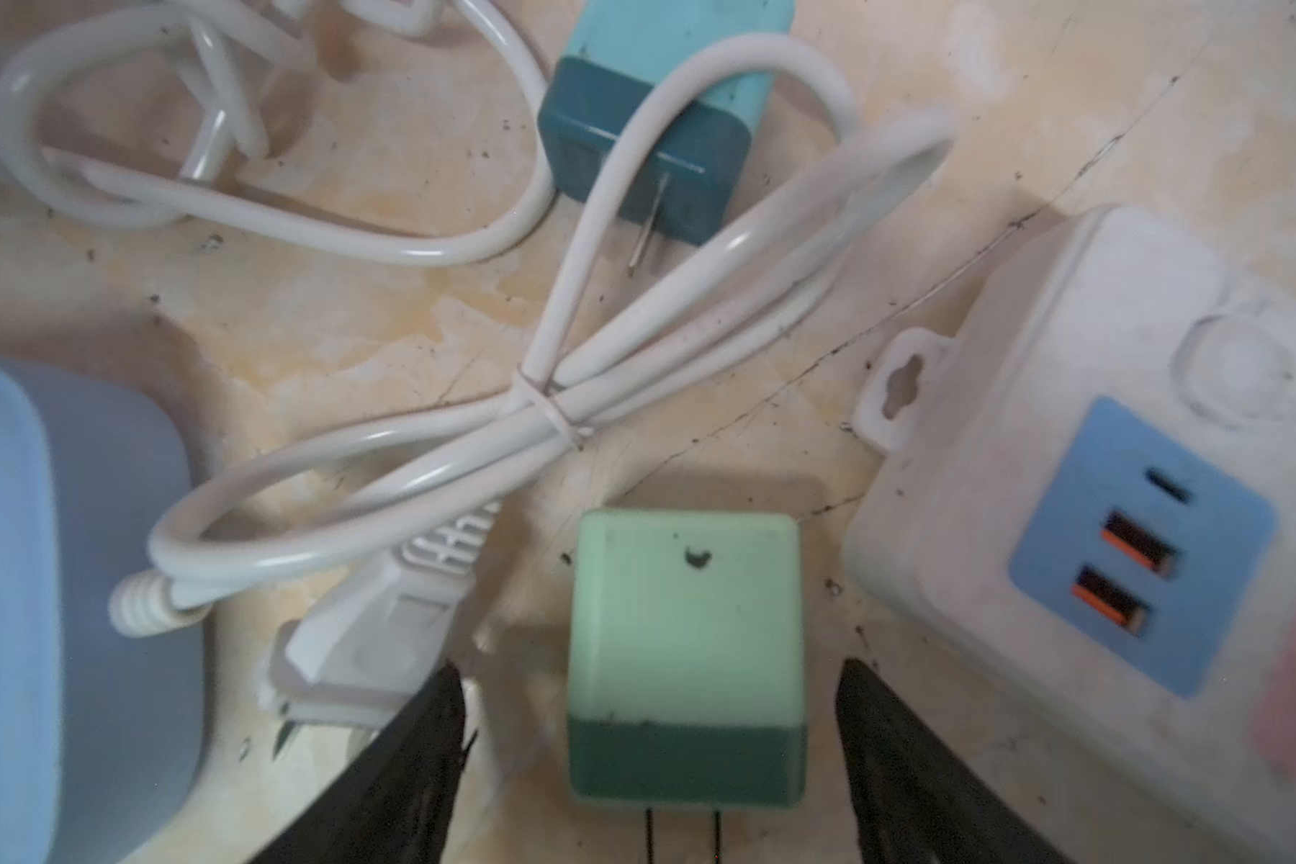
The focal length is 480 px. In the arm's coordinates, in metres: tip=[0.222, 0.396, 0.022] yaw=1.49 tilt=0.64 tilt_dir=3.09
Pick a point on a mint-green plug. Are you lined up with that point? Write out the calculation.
Mint-green plug: at (685, 642)
Where the gripper would land if lowered vertically: (640, 697)
Gap right in the image ≈ 0.008 m
Gap up in the image ≈ 0.013 m
Image right, in the arm's axes = (cos(yaw), sin(yaw)) = (cos(1.49), sin(1.49)) = (0.081, 0.997)
Image up, in the arm's axes = (-sin(yaw), cos(yaw)) = (-0.997, 0.081)
Move = gap right × image right + gap up × image up = 0.008 × (0.081, 0.997) + 0.013 × (-0.997, 0.081) = (-0.012, 0.009) m
Goal = tip + move = (0.222, 0.396) + (-0.012, 0.009) = (0.210, 0.405) m
Distance to move = √((-0.012)² + 0.009²) = 0.015 m
Lined up (within 0.02 m)? 0.015 < 0.02, so yes
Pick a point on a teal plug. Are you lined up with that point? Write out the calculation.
Teal plug: at (724, 150)
Where the gripper would land if lowered vertically: (640, 697)
Gap right in the image ≈ 0.015 m
Gap up in the image ≈ 0.096 m
Image right, in the arm's axes = (cos(yaw), sin(yaw)) = (cos(1.49), sin(1.49)) = (0.081, 0.997)
Image up, in the arm's axes = (-sin(yaw), cos(yaw)) = (-0.997, 0.081)
Move = gap right × image right + gap up × image up = 0.015 × (0.081, 0.997) + 0.096 × (-0.997, 0.081) = (-0.094, 0.023) m
Goal = tip + move = (0.222, 0.396) + (-0.094, 0.023) = (0.128, 0.419) m
Distance to move = √((-0.094)² + 0.023²) = 0.097 m
Lined up (within 0.02 m)? 0.097 ≥ 0.02, so no
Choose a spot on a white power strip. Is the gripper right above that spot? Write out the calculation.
White power strip: at (1067, 462)
Where the gripper would land if lowered vertically: (640, 697)
Gap right in the image ≈ 0.070 m
Gap up in the image ≈ 0.041 m
Image right, in the arm's axes = (cos(yaw), sin(yaw)) = (cos(1.49), sin(1.49)) = (0.081, 0.997)
Image up, in the arm's axes = (-sin(yaw), cos(yaw)) = (-0.997, 0.081)
Move = gap right × image right + gap up × image up = 0.070 × (0.081, 0.997) + 0.041 × (-0.997, 0.081) = (-0.035, 0.073) m
Goal = tip + move = (0.222, 0.396) + (-0.035, 0.073) = (0.187, 0.469) m
Distance to move = √((-0.035)² + 0.073²) = 0.081 m
Lined up (within 0.02 m)? 0.081 ≥ 0.02, so no
